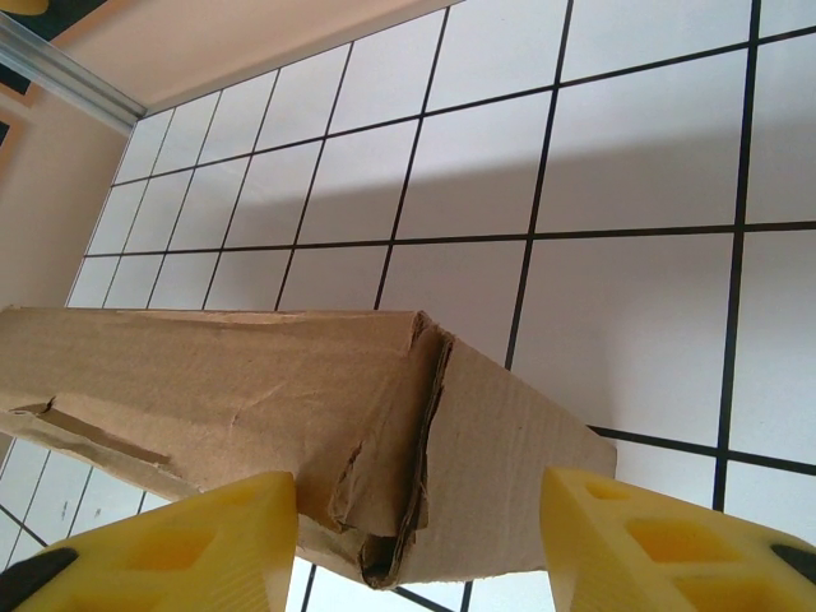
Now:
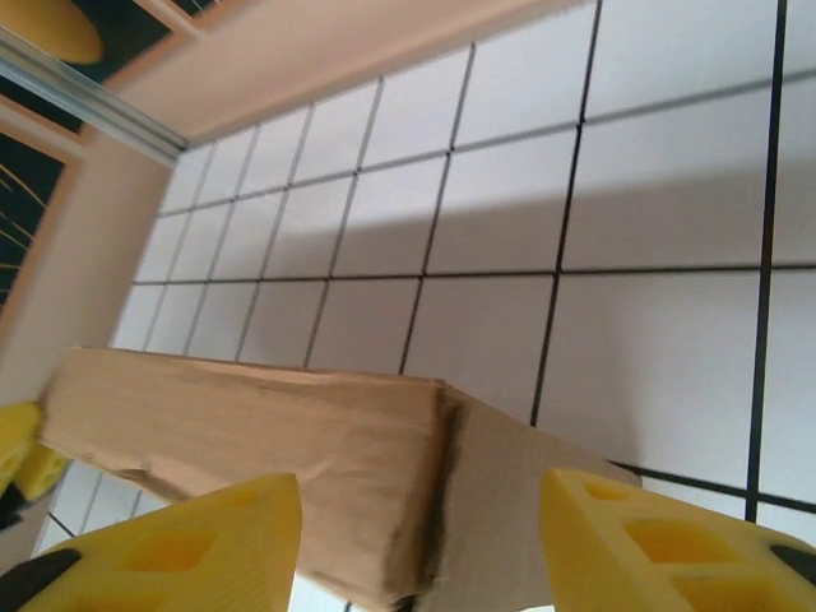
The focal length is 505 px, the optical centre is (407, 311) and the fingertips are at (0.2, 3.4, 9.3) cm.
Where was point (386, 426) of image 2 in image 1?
[355, 351]
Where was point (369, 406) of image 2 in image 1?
[337, 335]
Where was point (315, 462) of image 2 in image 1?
[263, 388]
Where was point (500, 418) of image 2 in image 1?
[482, 361]
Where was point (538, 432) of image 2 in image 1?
[520, 383]
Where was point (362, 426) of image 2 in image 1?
[326, 354]
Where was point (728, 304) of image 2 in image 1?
[702, 266]
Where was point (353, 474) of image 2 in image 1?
[308, 397]
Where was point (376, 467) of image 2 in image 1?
[337, 389]
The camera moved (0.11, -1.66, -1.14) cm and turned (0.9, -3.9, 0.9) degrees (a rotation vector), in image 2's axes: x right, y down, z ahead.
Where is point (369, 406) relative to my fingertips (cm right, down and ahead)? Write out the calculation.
Match in image 1: (337, 335)
Lens distortion: small
Without the rotation = (337, 335) rotated by (-0.9, 3.9, -0.9) degrees = (372, 344)
Disparity in y = 344 - 406 = -62 px
Pixels from centre = 344 - 311 = 33 px
Depth = (focal length * move down - pixels from centre * move ahead) / disparity = (505 * (-1.66) - 33 * (-1.14)) / (-62) = (-838.3 - (-37.62)) / (-62) = -800.68 / (-62) = 12.9 cm
Right of the camera = (x - centre x) * depth / focal length = (369 - 407) * 12.9 / 505 = -1.0 cm
Down from the camera = (y - centre y) * depth / focal length = (406 - 311) * 12.9 / 505 = 2.4 cm
From the fingertips = (right, down, depth) - fingertips = (-1.0, 2.4, 12.9) - (0.2, 3.4, 9.3) = (-1.2, -1.0, 3.6) cm
Between the fingers? no
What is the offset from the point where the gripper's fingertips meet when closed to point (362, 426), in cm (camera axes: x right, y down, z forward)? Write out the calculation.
Match in image 1: (326, 354)
Lens distortion: small
Without the rotation = (326, 354) rotated by (-0.9, 3.9, -0.9) degrees = (362, 363)
Disparity in y = 363 - 426 = -63 px
Pixels from centre = 363 - 311 = 52 px
Depth = (focal length * move down - pixels from centre * move ahead) / disparity = (505 * (-1.66) - 52 * (-1.14)) / (-63) = (-838.3 - (-59.28)) / (-63) = -779.02 / (-63) = 12.4 cm
Right of the camera = (x - centre x) * depth / focal length = (362 - 407) * 12.4 / 505 = -1.1 cm
Down from the camera = (y - centre y) * depth / focal length = (426 - 311) * 12.4 / 505 = 2.8 cm
From the fingertips = (right, down, depth) - fingertips = (-1.1, 2.8, 12.4) - (0.2, 3.4, 9.3) = (-1.3, -0.6, 3.1) cm
Between the fingers? no
